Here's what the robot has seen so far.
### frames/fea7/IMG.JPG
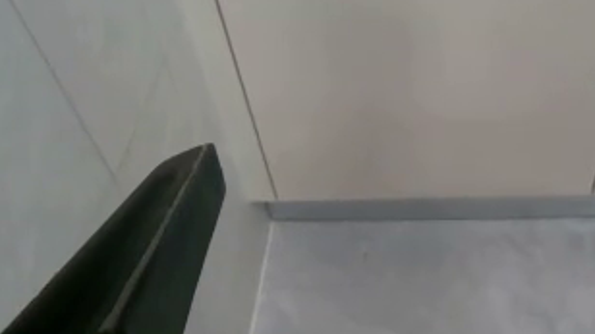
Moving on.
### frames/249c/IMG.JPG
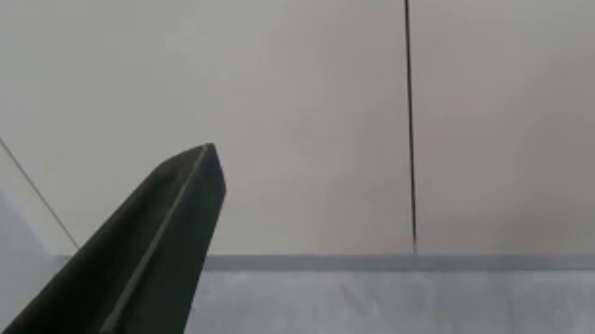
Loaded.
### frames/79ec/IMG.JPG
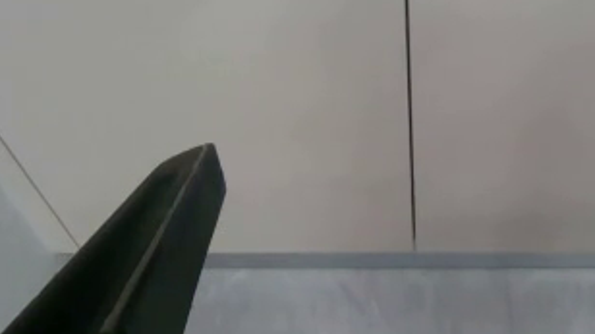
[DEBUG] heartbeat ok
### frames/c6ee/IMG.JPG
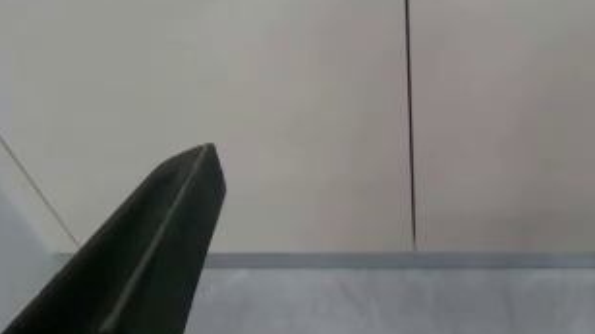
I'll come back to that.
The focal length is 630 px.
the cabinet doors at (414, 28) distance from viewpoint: 48.1 centimeters
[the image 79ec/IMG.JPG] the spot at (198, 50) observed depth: 52.5 centimeters
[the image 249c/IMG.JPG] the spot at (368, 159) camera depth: 59.2 centimeters
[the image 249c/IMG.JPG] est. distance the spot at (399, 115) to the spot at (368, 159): 6.2 centimeters
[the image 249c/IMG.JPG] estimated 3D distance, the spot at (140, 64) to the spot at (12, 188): 22.4 centimeters
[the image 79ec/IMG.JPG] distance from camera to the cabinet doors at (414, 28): 48.2 centimeters
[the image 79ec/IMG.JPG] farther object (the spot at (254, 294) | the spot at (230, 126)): The spot at (254, 294)
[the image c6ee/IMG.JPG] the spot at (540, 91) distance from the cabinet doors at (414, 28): 12.7 centimeters
